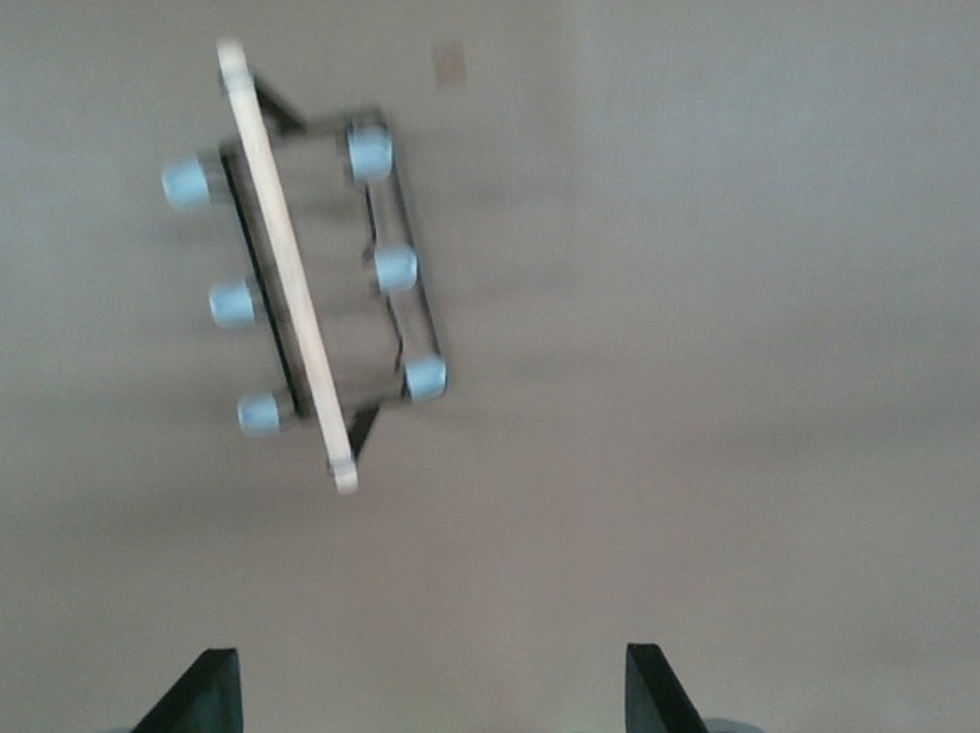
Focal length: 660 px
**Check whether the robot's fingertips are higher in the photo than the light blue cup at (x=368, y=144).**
no

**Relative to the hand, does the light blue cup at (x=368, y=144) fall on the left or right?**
left

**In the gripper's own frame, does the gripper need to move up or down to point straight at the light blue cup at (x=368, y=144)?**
up

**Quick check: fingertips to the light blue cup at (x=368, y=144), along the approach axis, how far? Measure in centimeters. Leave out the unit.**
23.4

